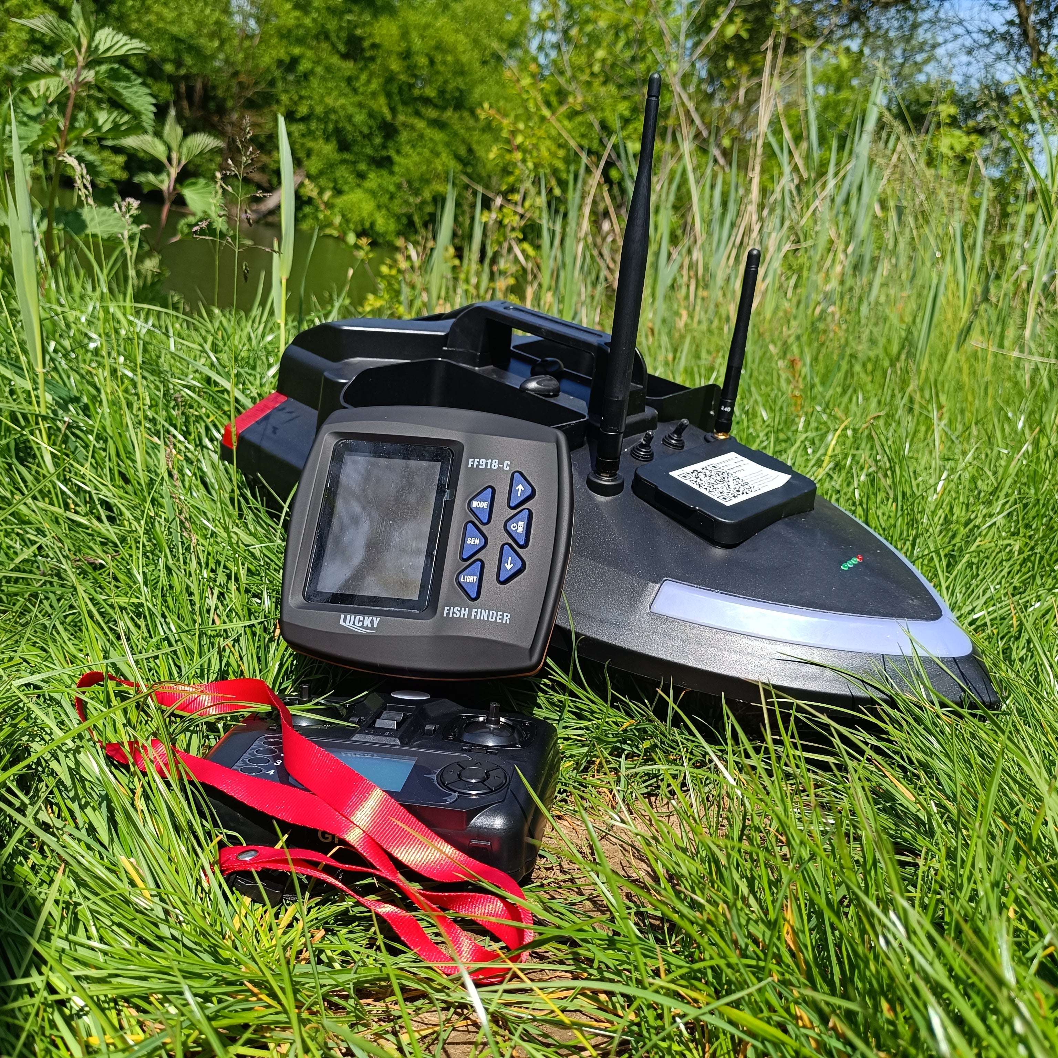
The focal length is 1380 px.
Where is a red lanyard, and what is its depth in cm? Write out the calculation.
Position in the image: (344, 821)
Endpoints: (90, 672), (525, 954)
Apparent size = sqrt((525 - 90)^2 + (954 - 672)^2) = 518 px
Physical size: about 21.9 cm
Distance = focal length * physical size / apparent size = 1380 * 21.9 / 518 = 58.3 cm
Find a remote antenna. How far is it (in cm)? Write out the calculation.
Position in the image: (626, 314)
Endpoints: (604, 495), (655, 73)
Apparent size = sqrt((655 - 604)^2 + (495 - 73)^2) = 425 px
Physical size: about 20.8 cm
Distance = focal length * physical size / apparent size = 1380 * 20.8 / 425 = 67.5 cm
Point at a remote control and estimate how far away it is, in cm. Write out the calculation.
Position in the image: (414, 774)
Endpoints: (210, 758), (557, 777)
Apparent size = sqrt((557 - 210)^2 + (777 - 758)^2) = 348 px
Physical size: about 15.3 cm
Distance = focal length * physical size / apparent size = 1380 * 15.3 / 348 = 60.7 cm
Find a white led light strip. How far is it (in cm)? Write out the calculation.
Position in the image: (812, 624)
Endpoints: (654, 602), (971, 646)
Apparent size = sqrt((971 - 654)^2 + (646 - 602)^2) = 320 px
Physical size: about 15.4 cm
Distance = focal length * physical size / apparent size = 1380 * 15.4 / 320 = 66.4 cm
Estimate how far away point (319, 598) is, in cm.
66.4
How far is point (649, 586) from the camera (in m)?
0.673
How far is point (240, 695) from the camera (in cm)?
65.3
